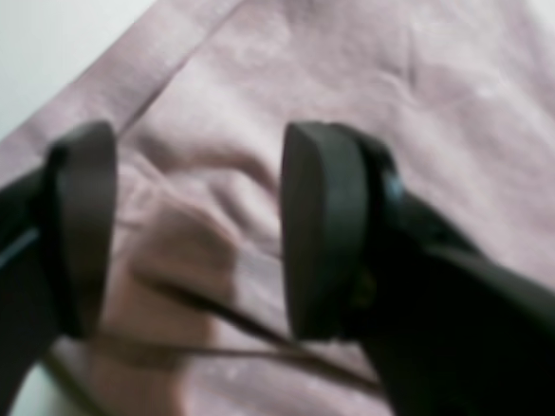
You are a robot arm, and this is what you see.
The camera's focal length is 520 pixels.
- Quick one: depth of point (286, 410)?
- It's about 15.7cm away.
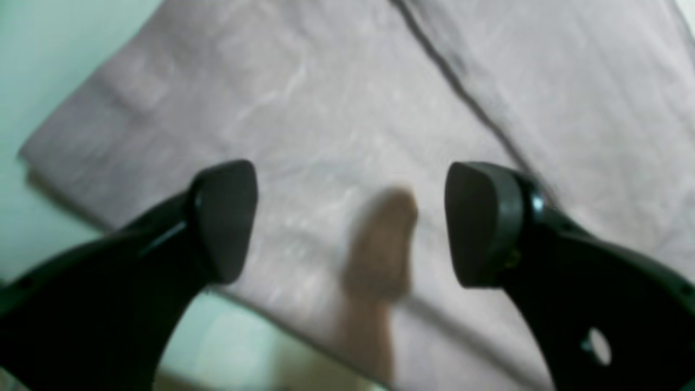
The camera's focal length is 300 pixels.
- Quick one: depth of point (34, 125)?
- It's about 9.5cm away.
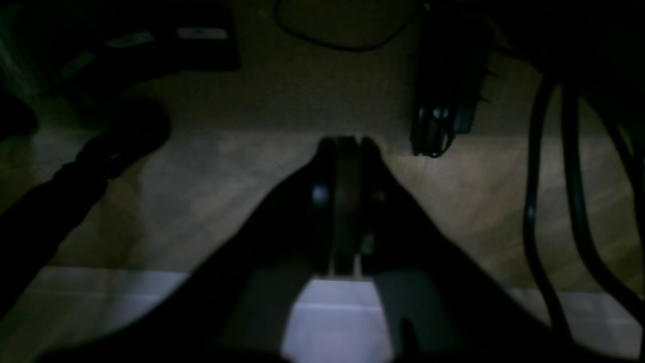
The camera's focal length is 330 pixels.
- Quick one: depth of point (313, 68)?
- It's about 73.9cm away.
